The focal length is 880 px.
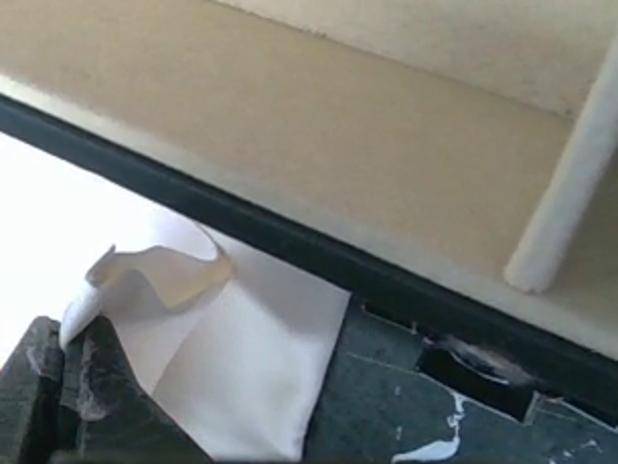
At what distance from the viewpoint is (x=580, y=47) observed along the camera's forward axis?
0.120 metres

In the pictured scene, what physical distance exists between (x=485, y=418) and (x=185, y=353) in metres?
0.058

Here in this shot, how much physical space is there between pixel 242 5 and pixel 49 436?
0.076 metres

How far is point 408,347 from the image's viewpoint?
0.516 feet

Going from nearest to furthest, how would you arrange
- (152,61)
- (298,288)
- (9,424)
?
(9,424), (152,61), (298,288)

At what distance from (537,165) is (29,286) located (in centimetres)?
12.2

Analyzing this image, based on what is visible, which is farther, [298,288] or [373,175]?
[298,288]

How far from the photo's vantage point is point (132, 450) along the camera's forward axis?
0.275 feet

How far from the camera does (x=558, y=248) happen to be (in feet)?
0.282

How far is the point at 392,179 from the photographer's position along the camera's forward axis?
10.2 centimetres

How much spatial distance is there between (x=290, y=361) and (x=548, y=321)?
0.281 feet

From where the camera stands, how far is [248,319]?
168 mm

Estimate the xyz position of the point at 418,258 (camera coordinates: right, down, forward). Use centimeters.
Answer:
(1.0, 0.3, 9.2)

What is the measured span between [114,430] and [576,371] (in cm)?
4.5

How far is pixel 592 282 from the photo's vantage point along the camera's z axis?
9.3 cm

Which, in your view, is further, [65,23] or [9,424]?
[65,23]

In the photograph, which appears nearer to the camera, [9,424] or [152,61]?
[9,424]

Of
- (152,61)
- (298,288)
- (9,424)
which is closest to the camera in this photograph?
(9,424)

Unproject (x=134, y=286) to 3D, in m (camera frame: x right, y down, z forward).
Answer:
(-0.030, 0.009, 0.149)

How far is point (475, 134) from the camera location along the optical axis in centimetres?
11.5

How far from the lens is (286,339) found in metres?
0.167

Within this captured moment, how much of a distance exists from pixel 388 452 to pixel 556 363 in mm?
86

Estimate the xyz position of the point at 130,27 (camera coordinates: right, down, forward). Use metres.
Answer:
(-0.026, -0.030, 0.124)
